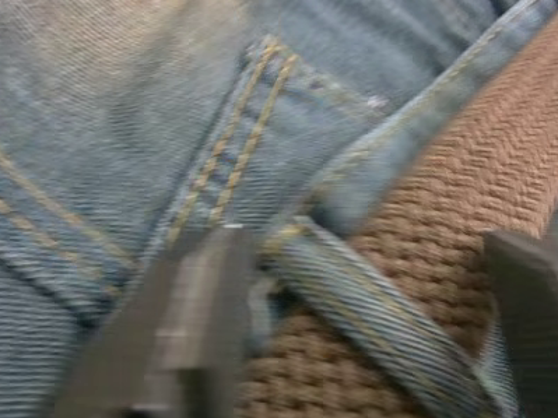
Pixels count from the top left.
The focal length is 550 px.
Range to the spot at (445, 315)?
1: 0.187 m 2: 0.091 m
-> 2
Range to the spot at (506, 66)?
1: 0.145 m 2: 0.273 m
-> 1
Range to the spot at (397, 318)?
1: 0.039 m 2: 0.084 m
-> 2
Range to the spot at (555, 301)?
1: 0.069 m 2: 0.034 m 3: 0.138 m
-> 1
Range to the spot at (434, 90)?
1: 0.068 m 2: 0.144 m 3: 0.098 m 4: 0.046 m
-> 2
